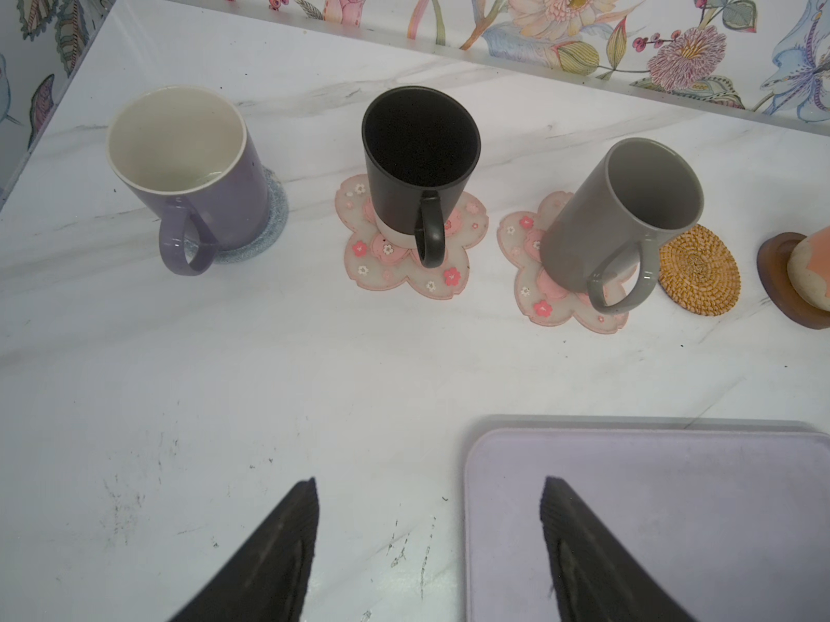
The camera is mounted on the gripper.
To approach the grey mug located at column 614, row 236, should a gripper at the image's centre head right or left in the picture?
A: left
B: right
B
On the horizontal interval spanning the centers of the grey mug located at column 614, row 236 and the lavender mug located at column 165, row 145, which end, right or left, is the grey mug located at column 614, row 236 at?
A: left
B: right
B
